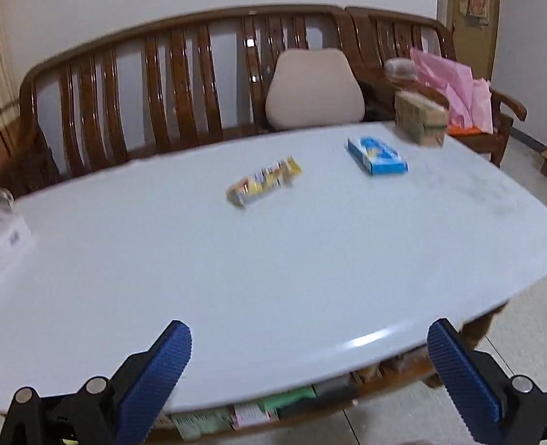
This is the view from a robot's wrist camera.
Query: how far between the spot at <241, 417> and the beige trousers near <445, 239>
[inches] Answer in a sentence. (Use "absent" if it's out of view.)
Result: absent
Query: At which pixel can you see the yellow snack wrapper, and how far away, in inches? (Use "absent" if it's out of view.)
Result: <264, 181>, 15.7 in
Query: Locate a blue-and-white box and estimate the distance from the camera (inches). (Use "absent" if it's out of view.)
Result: <377, 156>, 17.0 in
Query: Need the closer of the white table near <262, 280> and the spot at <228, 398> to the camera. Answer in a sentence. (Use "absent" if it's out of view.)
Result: When the white table near <262, 280> and the spot at <228, 398> are compared by distance to the camera, the closer is the spot at <228, 398>.
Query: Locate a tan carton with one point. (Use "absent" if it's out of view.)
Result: <422, 117>
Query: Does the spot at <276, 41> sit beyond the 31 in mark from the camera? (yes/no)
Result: Yes.
